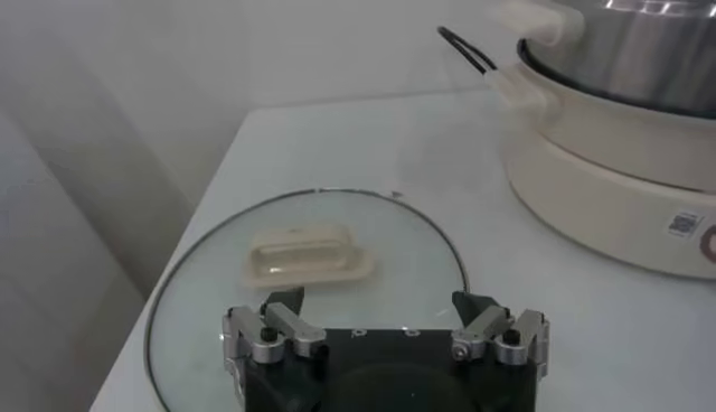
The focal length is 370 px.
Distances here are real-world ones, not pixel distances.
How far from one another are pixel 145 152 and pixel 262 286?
531mm

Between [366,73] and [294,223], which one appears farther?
[366,73]

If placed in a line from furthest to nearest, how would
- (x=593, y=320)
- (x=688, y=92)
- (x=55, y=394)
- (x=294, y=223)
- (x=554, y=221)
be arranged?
(x=55, y=394) > (x=294, y=223) > (x=554, y=221) > (x=593, y=320) > (x=688, y=92)

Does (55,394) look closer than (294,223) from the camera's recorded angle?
No

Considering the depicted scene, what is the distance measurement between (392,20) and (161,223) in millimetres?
633

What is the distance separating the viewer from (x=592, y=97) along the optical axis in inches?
10.99

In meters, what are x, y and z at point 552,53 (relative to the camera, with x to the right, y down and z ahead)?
(0.161, -0.129, 0.306)

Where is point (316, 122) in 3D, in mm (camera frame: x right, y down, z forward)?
(-72, -138, 600)

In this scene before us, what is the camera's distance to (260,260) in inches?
12.44

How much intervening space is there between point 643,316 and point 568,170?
0.437 ft

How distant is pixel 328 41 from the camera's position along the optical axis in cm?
58.8

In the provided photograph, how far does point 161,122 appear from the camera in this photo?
2.170ft

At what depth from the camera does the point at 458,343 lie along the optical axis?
5.74 inches

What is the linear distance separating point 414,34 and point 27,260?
2.176 feet

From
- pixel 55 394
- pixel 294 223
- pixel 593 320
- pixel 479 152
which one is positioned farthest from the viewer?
pixel 55 394

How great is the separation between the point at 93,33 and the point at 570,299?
2.405 ft

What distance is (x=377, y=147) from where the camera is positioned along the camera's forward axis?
0.528 meters

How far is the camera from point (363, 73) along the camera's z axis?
2.041ft

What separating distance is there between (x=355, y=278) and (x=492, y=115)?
1.284 ft

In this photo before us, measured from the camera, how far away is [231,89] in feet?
2.064

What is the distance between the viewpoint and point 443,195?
0.436 metres

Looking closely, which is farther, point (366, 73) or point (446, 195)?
point (366, 73)

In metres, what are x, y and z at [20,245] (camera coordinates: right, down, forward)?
(-0.473, 0.053, 0.508)
